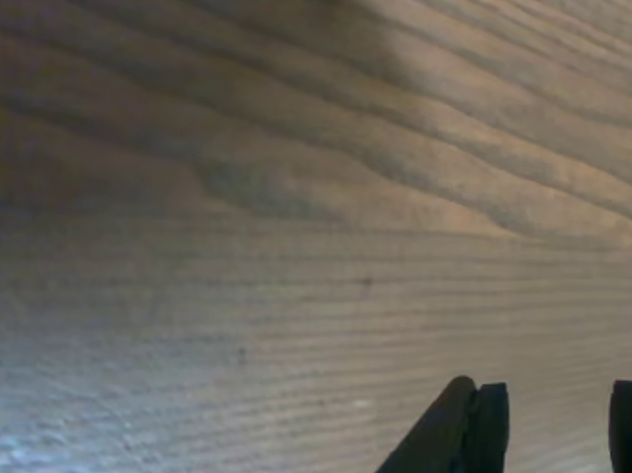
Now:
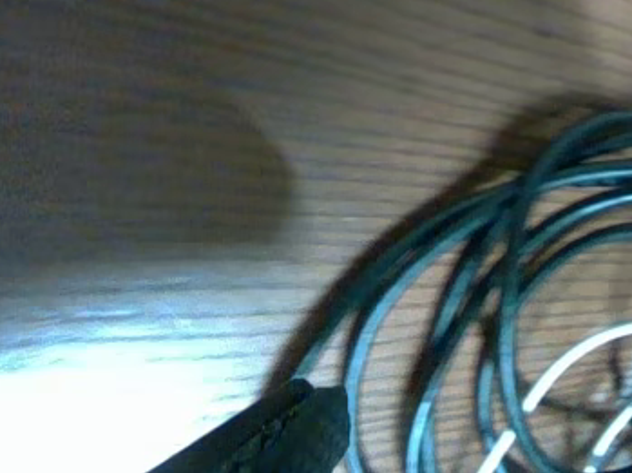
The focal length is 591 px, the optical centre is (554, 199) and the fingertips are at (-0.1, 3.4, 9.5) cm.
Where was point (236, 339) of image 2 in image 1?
out of view
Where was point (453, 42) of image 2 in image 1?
[280, 312]
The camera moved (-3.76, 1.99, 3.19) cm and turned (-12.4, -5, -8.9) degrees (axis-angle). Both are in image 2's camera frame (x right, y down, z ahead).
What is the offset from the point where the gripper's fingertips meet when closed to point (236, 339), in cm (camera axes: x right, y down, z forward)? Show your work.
Match in image 1: out of view, so can't triangulate
Depth by eye ≈ 11.8 cm
Right of the camera = (x - centre x) * depth / focal length = (236 - 554) * 11.8 / 591 = -6.3 cm
Down from the camera = (y - centre y) * depth / focal length = (339 - 199) * 11.8 / 591 = 2.8 cm
Offset = (right, down, depth) - fingertips = (-6.3, 2.8, 11.8) - (-0.1, 3.4, 9.5) = (-6.2, -0.6, 2.3) cm
Would closing now pinch that exact spot? no
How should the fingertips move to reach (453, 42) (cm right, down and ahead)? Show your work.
Match in image 1: (280, 312)
Lens distortion: small
With the camera's turn undone = (280, 312) rotated by (12.4, 5, 8.9) degrees = (339, 144)
Disparity in x = 339 - 453 = -114 px
Pixels from centre = 339 - 554 = -215 px
Depth = (focal length * move right - pixels from centre * move ahead) / disparity = (591 * (-3.76) - (-215) * 3.19) / (-114) = (-2222.16 - (-685.85)) / (-114) = -1536.31 / (-114) = 13.5 cm
Right of the camera = (x - centre x) * depth / focal length = (453 - 554) * 13.5 / 591 = -2.3 cm
Down from the camera = (y - centre y) * depth / focal length = (42 - 199) * 13.5 / 591 = -3.6 cm
Offset = (right, down, depth) - fingertips = (-2.3, -3.6, 13.5) - (-0.1, 3.4, 9.5) = (-2.2, -7.0, 4.0) cm
Would closing now pinch that exact spot? no
